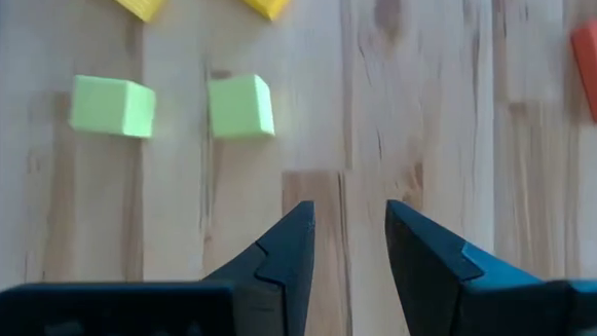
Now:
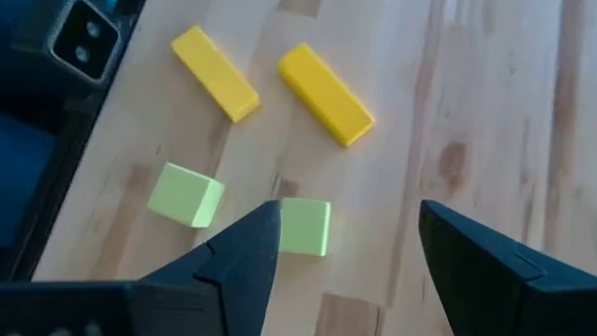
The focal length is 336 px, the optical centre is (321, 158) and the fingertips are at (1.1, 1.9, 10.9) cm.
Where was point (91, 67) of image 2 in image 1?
out of view
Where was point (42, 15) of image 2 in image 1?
out of view
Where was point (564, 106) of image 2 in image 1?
out of view
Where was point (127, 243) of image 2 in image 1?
[75, 172]
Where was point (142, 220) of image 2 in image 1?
[82, 147]
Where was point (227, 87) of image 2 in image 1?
out of view
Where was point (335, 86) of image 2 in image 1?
out of view
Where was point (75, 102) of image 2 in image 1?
out of view
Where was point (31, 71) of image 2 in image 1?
out of view
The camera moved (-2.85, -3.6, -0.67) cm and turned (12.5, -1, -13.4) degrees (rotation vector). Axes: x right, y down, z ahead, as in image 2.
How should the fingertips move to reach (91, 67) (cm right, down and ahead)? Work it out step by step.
Same point in image 1: out of view, so can't triangulate
Depth by eye: about 21.7 cm
Right of the camera: about -15.0 cm
Down from the camera: about -6.0 cm
Offset = (right, down, depth) - fingertips = (-15.0, -6.0, 21.7) - (1.1, 1.9, 10.9) = (-16.1, -7.9, 10.8) cm
Between the fingers? no
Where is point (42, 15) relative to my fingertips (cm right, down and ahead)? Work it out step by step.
Same point in image 1: out of view, so can't triangulate
Depth by eye: about 19.0 cm
Right of the camera: about -16.0 cm
Down from the camera: about -8.2 cm
Offset = (right, down, depth) - fingertips = (-16.0, -8.2, 19.0) - (1.1, 1.9, 10.9) = (-17.1, -10.1, 8.1) cm
Between the fingers? no
